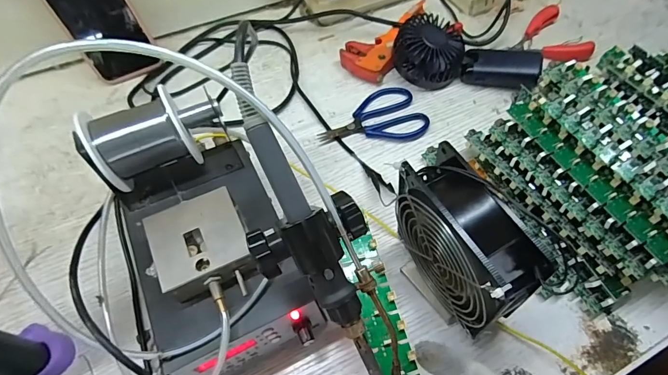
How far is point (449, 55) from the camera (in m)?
0.442
